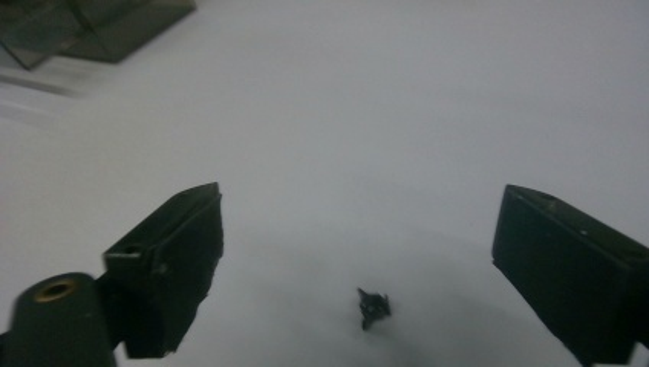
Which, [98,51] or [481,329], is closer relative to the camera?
[481,329]

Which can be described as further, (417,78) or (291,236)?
(417,78)

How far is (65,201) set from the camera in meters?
0.213

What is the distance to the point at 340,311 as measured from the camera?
147mm

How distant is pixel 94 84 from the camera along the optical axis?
313 mm

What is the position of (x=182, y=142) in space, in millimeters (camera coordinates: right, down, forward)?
(-101, -29, 239)

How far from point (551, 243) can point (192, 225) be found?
3.15 inches

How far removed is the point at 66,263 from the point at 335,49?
10.06 inches

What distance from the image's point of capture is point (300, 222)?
18.1cm

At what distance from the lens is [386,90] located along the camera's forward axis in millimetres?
252

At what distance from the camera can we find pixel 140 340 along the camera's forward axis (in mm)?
66

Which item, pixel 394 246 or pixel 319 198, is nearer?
pixel 394 246

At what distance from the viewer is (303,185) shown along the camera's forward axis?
0.198 meters

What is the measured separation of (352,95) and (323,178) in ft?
0.280

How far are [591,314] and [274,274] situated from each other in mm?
126

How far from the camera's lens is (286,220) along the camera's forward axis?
183 millimetres

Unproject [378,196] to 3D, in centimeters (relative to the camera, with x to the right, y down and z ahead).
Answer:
(3.1, 0.7, 18.6)

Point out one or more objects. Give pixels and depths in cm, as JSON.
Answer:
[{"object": "box", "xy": [92, 26], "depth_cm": 30.2}]
